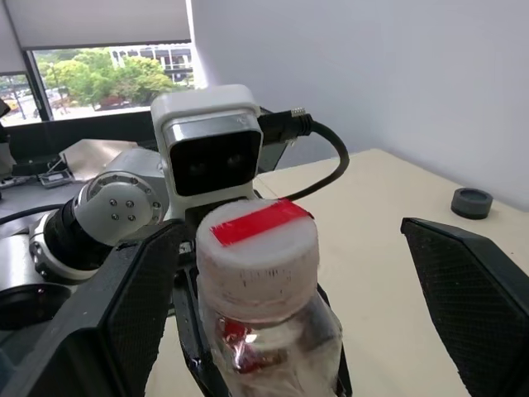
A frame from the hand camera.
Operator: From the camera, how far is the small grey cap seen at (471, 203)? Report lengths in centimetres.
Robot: I'd estimate 56.0 cm.
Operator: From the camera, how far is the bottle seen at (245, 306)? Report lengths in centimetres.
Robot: I'd estimate 9.3 cm.
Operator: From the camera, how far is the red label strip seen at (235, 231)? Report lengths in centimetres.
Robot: I'd estimate 9.7 cm.
